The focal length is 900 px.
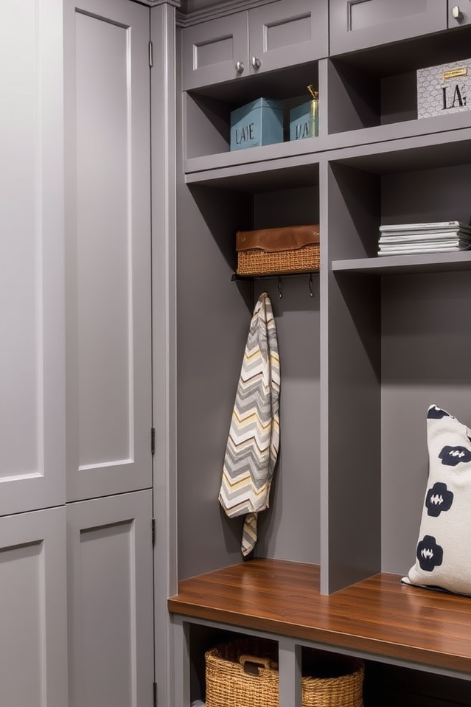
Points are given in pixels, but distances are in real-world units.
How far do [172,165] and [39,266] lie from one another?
652mm

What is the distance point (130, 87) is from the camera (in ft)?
9.49

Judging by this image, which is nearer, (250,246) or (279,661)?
(279,661)

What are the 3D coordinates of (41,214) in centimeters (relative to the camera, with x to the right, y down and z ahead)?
(-54, -39, 257)

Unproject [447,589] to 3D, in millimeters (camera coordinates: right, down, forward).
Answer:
(644, 718, 2698)

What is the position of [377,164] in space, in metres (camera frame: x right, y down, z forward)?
(0.44, -0.59, 2.82)

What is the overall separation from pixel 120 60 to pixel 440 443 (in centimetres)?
155

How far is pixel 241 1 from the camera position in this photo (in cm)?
295

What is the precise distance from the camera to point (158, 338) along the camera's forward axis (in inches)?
116

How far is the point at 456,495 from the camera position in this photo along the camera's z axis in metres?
2.65

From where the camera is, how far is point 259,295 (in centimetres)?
333

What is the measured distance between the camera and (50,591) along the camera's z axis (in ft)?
8.42

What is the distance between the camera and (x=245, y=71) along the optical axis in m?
2.94

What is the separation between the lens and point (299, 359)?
3.23 metres

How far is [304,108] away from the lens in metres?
2.96

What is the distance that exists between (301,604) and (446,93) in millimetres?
1557

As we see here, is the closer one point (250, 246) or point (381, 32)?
point (381, 32)

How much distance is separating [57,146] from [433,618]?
171 cm

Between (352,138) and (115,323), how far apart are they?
3.00ft

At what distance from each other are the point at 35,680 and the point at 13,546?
1.30 feet
